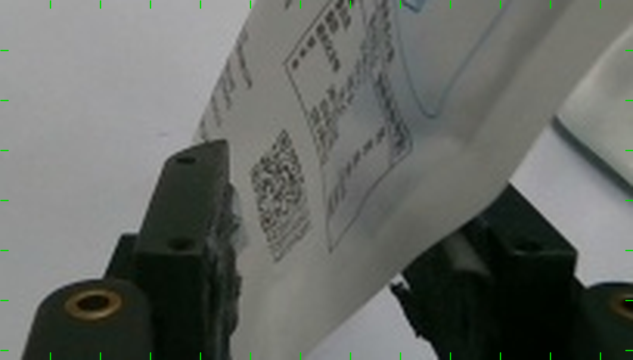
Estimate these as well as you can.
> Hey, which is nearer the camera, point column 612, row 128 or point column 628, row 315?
Point column 628, row 315.
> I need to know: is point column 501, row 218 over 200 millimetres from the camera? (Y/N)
N.
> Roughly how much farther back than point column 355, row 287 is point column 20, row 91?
Roughly 105 millimetres.
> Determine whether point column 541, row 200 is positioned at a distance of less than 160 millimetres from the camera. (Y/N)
N.
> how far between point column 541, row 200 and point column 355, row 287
Roughly 186 millimetres.
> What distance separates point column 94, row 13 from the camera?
Roughly 227 millimetres.
